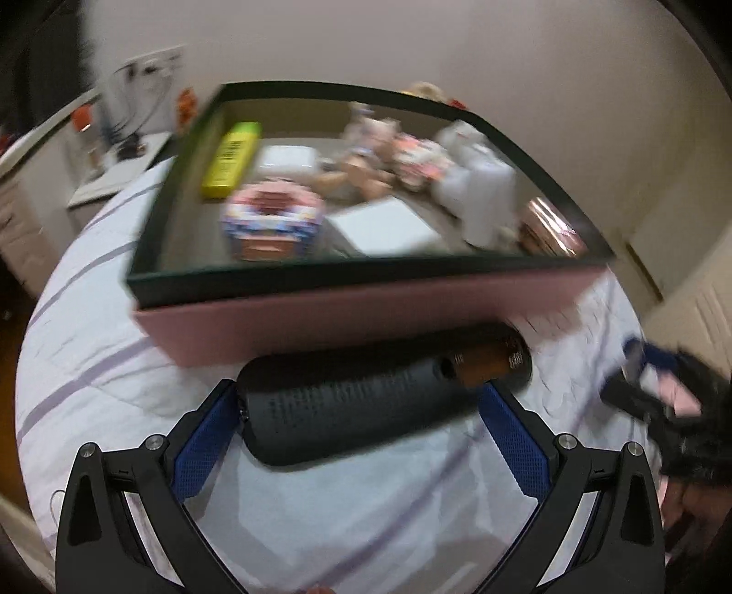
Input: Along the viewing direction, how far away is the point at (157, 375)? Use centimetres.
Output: Approximately 9.9 cm.
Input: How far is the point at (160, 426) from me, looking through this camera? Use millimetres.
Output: I'd say 87 mm.
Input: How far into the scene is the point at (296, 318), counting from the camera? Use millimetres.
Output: Depth: 97 mm.
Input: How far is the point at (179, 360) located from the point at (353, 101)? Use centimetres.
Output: ~27.1 cm
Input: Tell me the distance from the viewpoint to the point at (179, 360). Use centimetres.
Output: Approximately 10.0 cm.
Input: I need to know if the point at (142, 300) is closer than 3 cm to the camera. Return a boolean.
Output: False
